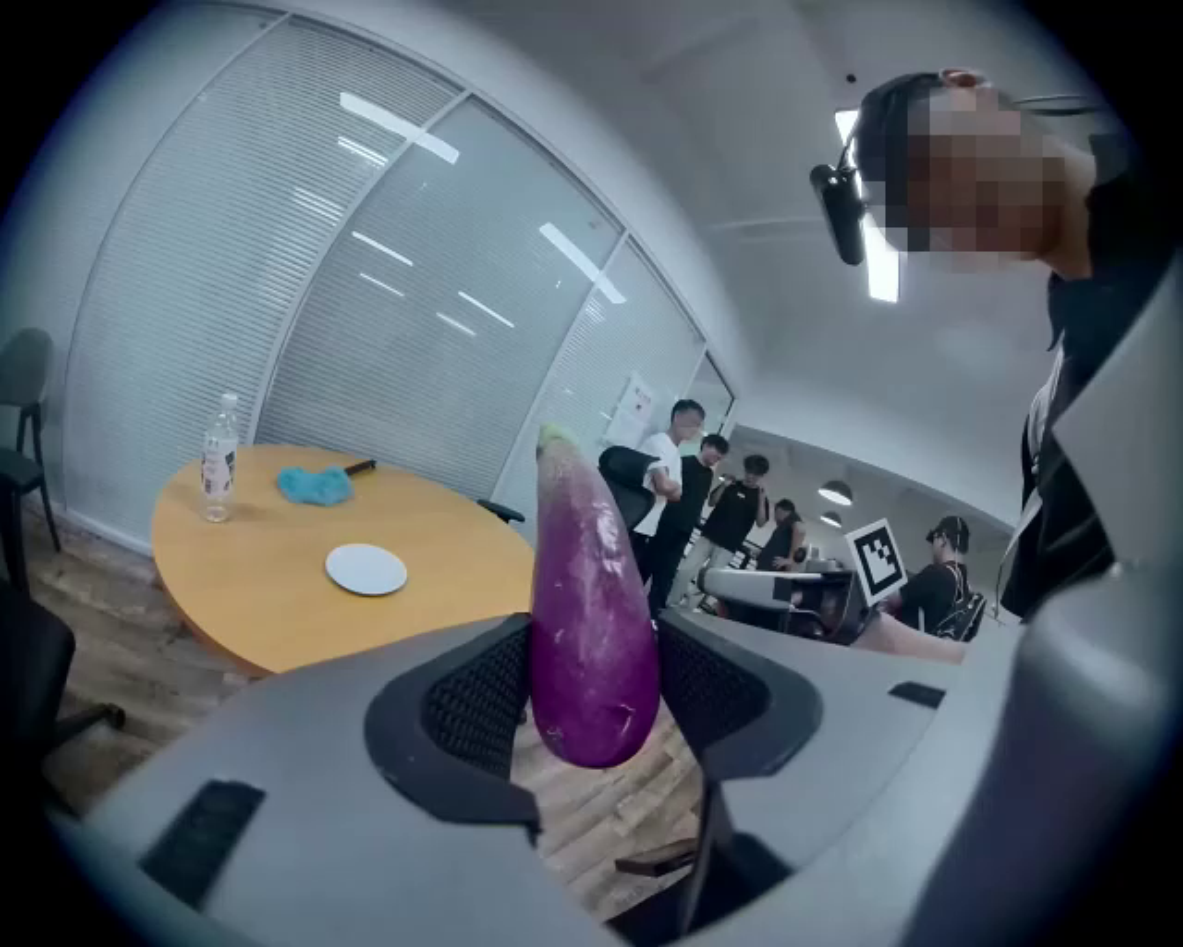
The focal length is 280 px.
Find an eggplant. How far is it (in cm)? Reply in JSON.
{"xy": [594, 646], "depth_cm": 9.4}
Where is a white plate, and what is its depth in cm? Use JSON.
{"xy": [366, 570], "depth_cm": 43.5}
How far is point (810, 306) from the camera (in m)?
1.988
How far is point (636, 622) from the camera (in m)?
0.100
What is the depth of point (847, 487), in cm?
280.7
